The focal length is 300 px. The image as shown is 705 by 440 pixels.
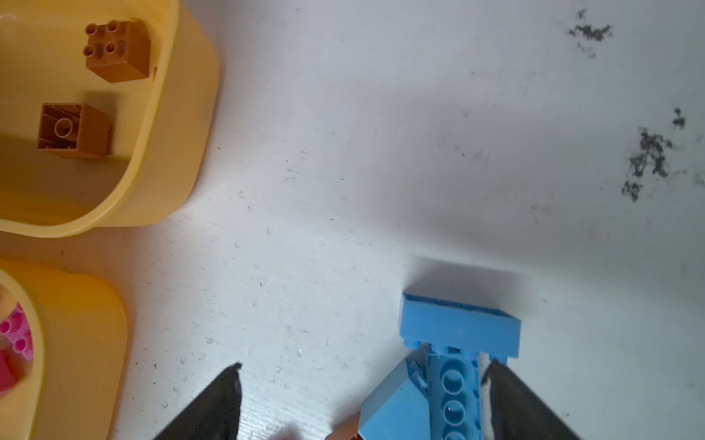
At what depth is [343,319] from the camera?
0.20 meters

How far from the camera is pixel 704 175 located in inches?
7.17

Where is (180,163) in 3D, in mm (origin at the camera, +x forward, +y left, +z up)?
(191, 107, 33)

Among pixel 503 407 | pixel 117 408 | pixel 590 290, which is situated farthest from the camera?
pixel 117 408

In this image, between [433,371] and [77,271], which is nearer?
[433,371]

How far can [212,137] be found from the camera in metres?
0.22

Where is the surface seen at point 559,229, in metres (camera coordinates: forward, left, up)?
(0.190, -0.136, -0.005)

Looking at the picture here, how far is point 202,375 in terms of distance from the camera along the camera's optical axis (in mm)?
208

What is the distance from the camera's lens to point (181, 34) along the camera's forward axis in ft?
0.55

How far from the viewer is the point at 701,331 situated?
0.571 feet

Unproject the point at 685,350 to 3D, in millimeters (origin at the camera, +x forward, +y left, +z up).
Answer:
(174, -202, -74)

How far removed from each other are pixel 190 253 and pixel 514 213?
22.5 centimetres

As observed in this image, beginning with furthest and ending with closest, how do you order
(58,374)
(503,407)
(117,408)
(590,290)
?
(117,408)
(590,290)
(58,374)
(503,407)

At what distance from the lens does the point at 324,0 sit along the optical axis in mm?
226

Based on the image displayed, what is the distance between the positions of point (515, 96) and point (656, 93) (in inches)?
3.66

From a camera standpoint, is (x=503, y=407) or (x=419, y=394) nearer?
(x=503, y=407)

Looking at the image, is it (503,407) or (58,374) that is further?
(58,374)

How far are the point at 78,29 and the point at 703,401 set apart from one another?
0.49m

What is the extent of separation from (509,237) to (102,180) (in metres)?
0.29

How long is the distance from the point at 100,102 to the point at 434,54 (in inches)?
10.05

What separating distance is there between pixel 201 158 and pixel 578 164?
0.865ft

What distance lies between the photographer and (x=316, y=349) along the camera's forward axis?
201 mm

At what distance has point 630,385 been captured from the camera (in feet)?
0.58
